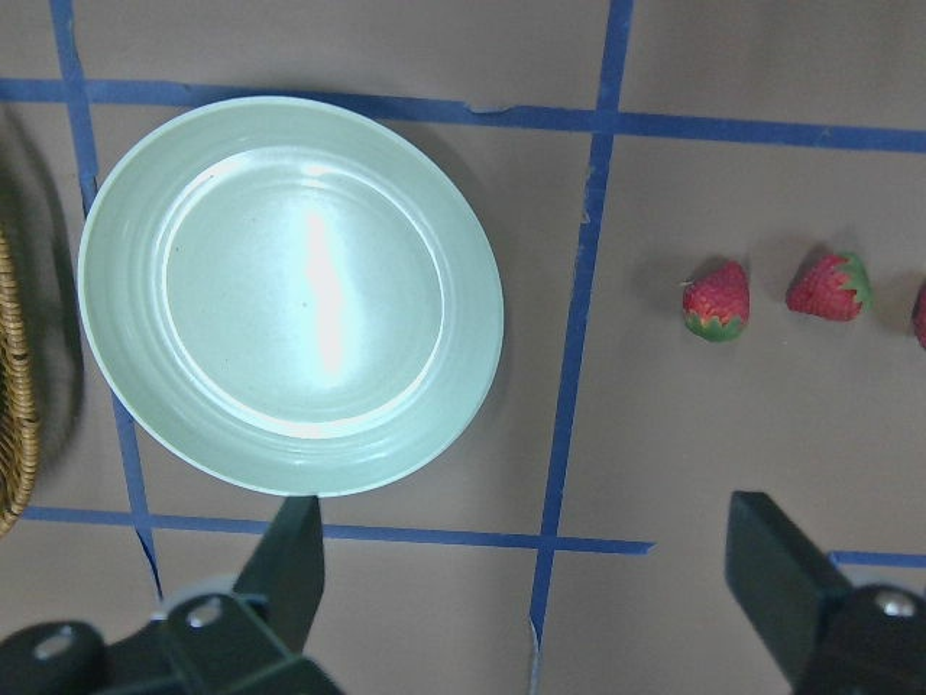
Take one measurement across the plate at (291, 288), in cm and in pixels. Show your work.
Real size ≈ 19.4 cm
Opposite edges: (78, 296), (501, 296)
Apparent size = 501 − 78 = 423 px
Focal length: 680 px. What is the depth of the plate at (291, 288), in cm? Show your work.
Distance from the camera = focal length × real size / apparent size = 680 × 19.4 / 423 = 31.2 cm
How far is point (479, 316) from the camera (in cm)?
32.2
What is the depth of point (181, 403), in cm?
34.6
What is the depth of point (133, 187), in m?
0.30
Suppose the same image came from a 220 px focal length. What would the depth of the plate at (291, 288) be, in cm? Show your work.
Distance from the camera = focal length × real size / apparent size = 220 × 19.4 / 423 = 10.1 cm
